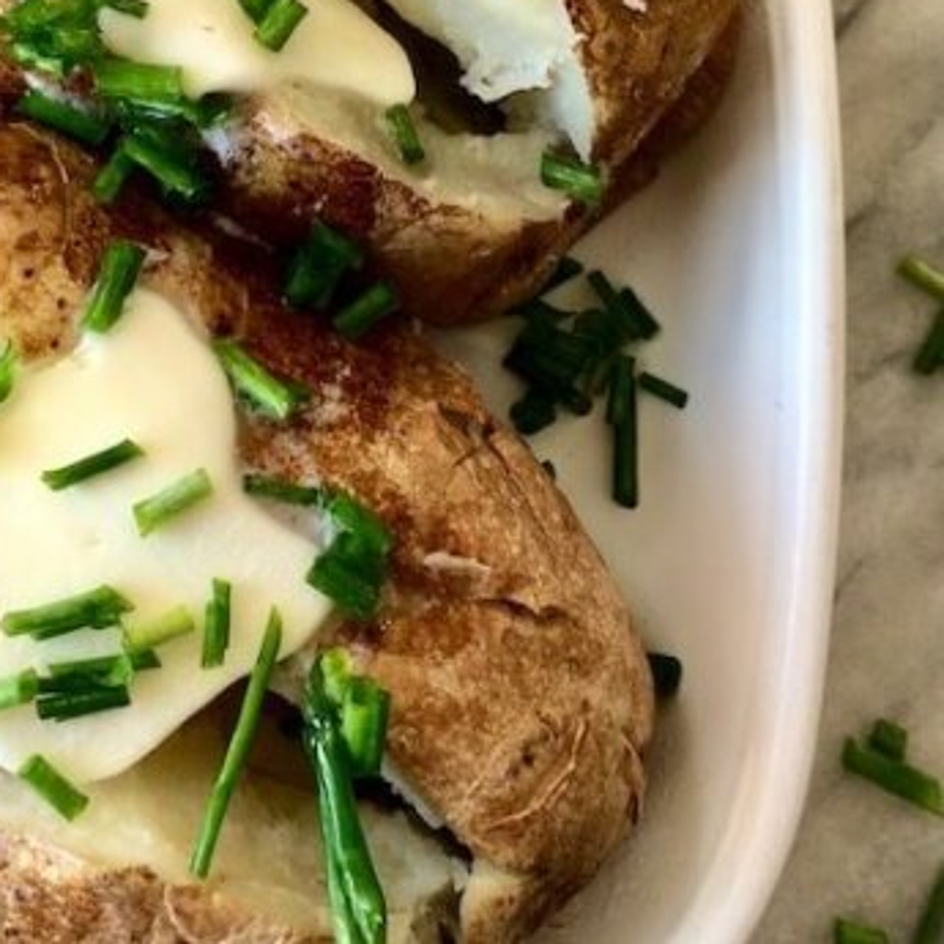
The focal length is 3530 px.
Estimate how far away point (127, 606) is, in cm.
34.7
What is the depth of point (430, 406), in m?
0.362
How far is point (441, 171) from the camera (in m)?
0.367
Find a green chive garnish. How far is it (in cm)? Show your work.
Position in the image: (236, 748)
Edge pixels: (198, 876), (277, 611)
Span in pixels = √((277 − 198)² + (876 − 611)²) = 277 px
Actual span ≈ 2.7 cm
Distance = focal length × actual span / span in pixels = 3530 × 2.7 / 277 = 34.4 cm
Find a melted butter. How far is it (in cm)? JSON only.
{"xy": [97, 537], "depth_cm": 34.9}
